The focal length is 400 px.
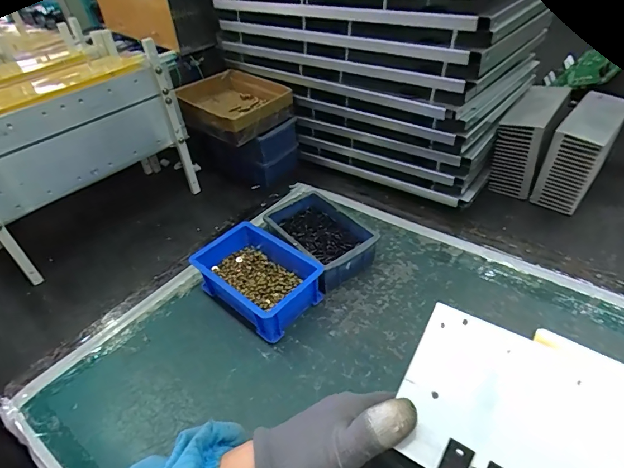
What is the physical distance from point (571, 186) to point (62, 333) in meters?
0.704

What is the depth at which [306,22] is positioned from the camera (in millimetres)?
636

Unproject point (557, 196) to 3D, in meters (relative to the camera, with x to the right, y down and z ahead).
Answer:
(0.361, -0.055, 0.584)

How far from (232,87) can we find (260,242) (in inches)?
14.71

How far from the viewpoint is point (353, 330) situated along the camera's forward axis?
459 millimetres

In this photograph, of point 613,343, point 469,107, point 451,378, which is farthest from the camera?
point 469,107

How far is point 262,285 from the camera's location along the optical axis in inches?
19.47

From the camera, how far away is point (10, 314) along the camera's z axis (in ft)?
1.689

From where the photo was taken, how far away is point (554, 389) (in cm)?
24.0

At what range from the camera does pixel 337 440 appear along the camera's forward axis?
10.04 inches

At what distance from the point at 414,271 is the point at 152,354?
1.110 ft

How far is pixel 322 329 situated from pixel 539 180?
1.308 feet

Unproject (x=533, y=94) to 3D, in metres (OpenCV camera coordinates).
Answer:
(0.369, -0.232, 0.661)

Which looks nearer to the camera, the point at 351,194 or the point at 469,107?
the point at 469,107

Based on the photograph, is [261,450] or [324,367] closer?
[261,450]

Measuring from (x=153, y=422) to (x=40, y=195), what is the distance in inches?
13.46

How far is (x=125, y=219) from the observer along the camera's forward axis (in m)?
0.657

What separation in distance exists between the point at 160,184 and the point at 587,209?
2.305 feet

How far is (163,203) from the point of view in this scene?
2.289 feet

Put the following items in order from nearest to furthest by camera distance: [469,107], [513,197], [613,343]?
1. [613,343]
2. [469,107]
3. [513,197]

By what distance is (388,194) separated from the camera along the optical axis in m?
0.658

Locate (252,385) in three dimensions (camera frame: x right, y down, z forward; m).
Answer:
(-0.062, 0.159, 0.418)
